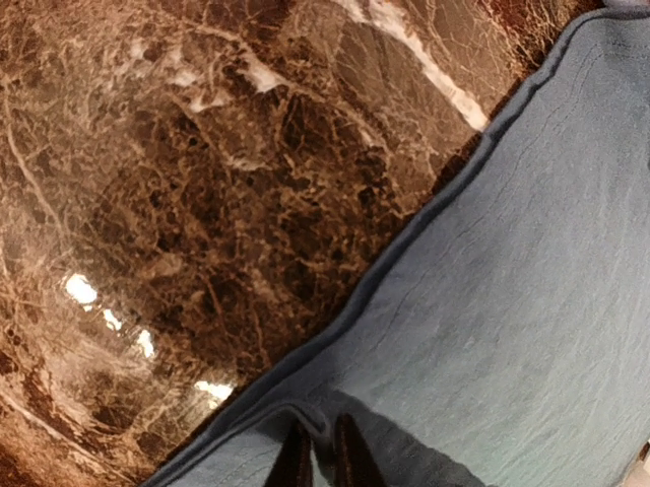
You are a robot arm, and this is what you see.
The camera depth at pixel <425, 115> is 9.3 centimeters.
Pixel <331, 276> is at a depth of 9.8 centimeters.
Pixel <206, 350> is at a depth of 9.4 centimeters.
The distance separating pixel <358, 351> and pixel <72, 335> is roughly 8.7 centimeters.
Pixel <493, 165> has a depth from the camera of 9.9 centimeters.
